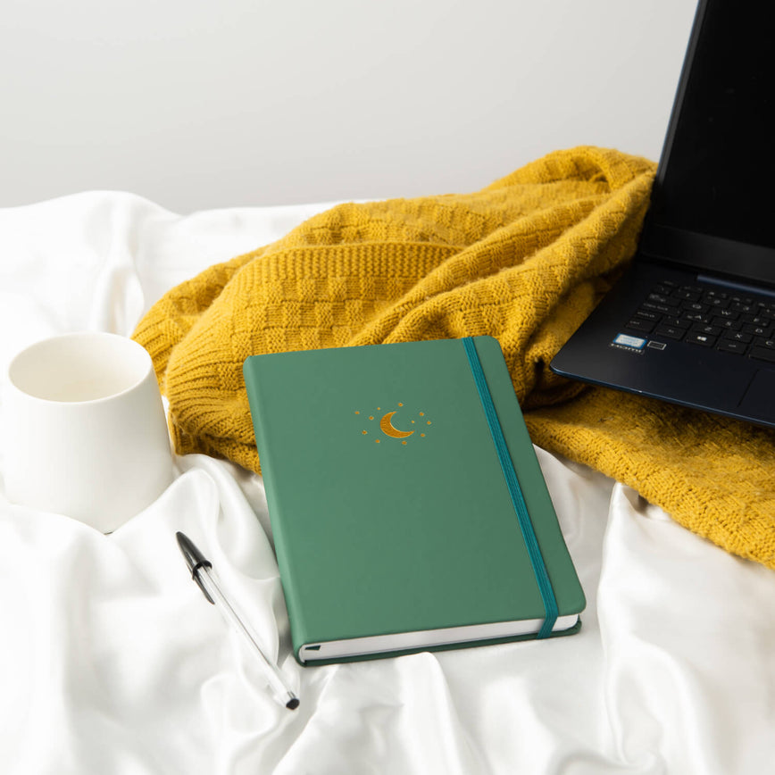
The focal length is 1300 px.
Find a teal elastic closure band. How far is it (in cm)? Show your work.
Position in the image: (515, 489)
Opposite edges: (467, 337), (547, 637)
Size in pixels = sqrt((547 - 467)^2 + (637 - 337)^2) = 310 px
Physical size: about 17.4 cm
Depth = focal length * physical size / size in pixels = 1300 * 17.4 / 310 = 73.0 cm
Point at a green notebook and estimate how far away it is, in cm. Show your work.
Position in the image: (407, 500)
Opposite edges: (300, 353), (506, 639)
Size in pixels = sqrt((506 - 300)^2 + (639 - 353)^2) = 352 px
Physical size: about 19.5 cm
Depth = focal length * physical size / size in pixels = 1300 * 19.5 / 352 = 72.0 cm
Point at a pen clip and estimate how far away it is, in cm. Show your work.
Position in the image: (194, 561)
Opposite edges: (179, 532), (213, 604)
Size in pixels = sqrt((213 - 179)^2 + (604 - 532)^2) = 80 px
Physical size: about 4.3 cm
Depth = focal length * physical size / size in pixels = 1300 * 4.3 / 80 = 69.9 cm
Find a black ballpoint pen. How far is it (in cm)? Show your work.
Position in the image: (234, 618)
Opposite edges: (177, 534), (295, 709)
Size in pixels = sqrt((295 - 177)^2 + (709 - 534)^2) = 211 px
Physical size: about 11.2 cm
Depth = focal length * physical size / size in pixels = 1300 * 11.2 / 211 = 69.0 cm
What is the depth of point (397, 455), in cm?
73.8
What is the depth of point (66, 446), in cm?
70.3
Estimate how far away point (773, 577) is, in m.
0.737
